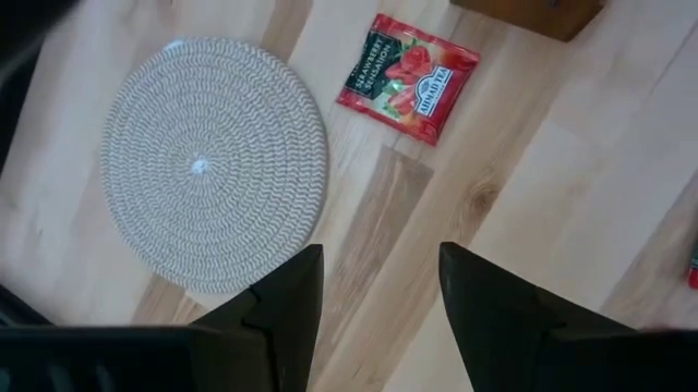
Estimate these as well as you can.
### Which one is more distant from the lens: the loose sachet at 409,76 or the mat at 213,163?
The mat, it's more distant.

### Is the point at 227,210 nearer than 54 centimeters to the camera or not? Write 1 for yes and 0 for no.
1

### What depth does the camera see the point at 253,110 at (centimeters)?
The camera is 25.8 centimeters from the point at 253,110.

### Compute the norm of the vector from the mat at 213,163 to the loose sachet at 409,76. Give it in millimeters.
Straight line: 158 millimeters.

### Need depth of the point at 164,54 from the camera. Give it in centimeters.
Roughly 27.2 centimeters from the viewpoint.

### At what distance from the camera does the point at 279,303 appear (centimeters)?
Looks like 6.9 centimeters.

